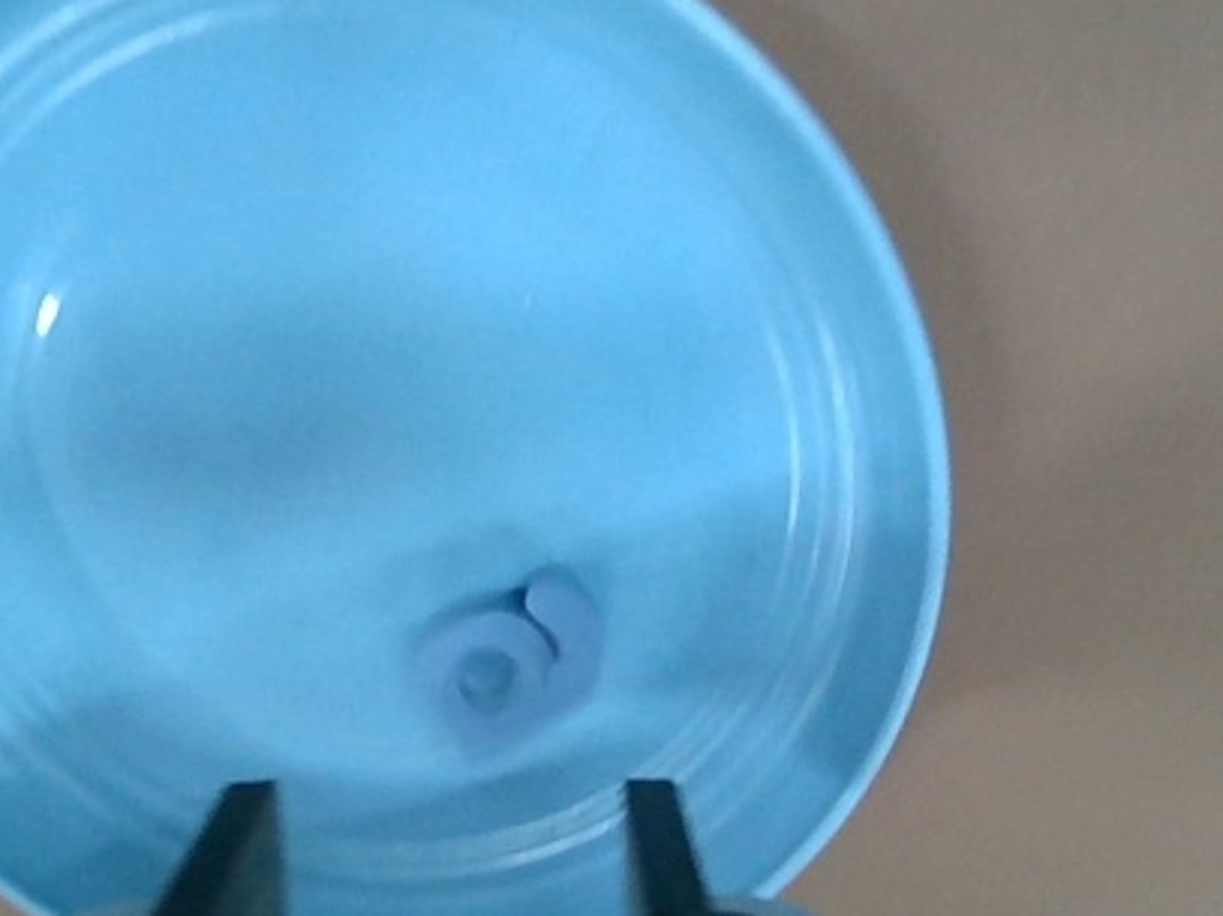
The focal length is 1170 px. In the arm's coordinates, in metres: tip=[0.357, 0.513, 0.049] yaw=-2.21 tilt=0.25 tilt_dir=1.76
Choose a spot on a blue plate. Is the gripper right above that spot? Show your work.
Blue plate: at (323, 346)
Spot straight below the gripper: (503, 680)
Gap right in the image ≈ -0.030 m
Gap up in the image ≈ 0.057 m
Image right, in the arm's axes = (cos(yaw), sin(yaw)) = (cos(-2.21), sin(-2.21)) = (-0.597, -0.803)
Image up, in the arm's axes = (-sin(yaw), cos(yaw)) = (0.803, -0.597)
Move = gap right × image right + gap up × image up = -0.030 × (-0.597, -0.803) + 0.057 × (0.803, -0.597) = (0.064, -0.010) m
Goal = tip + move = (0.357, 0.513) + (0.064, -0.010) = (0.421, 0.503) m
Distance to move = √(0.064² + (-0.010)²) = 0.065 m
Lined up (within 0.02 m)? 0.065 ≥ 0.02, so no
